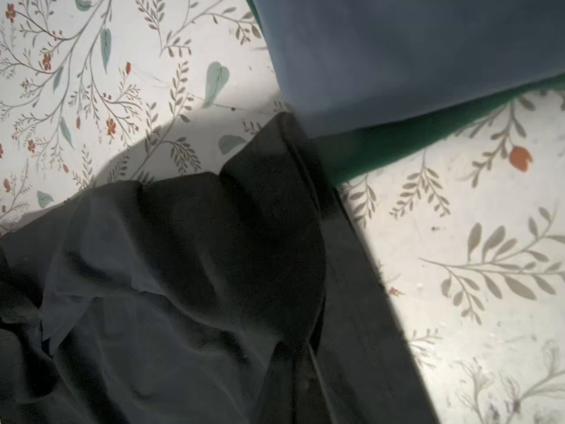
Depth reading at point x=377, y=330 (centimetres)? Depth: 17.7 cm.
What's the camera's distance to point x=159, y=2 (centimetres)? Approximately 20.9 cm.
Is point x=217, y=78 nearer than 11 cm to the camera or not? No.
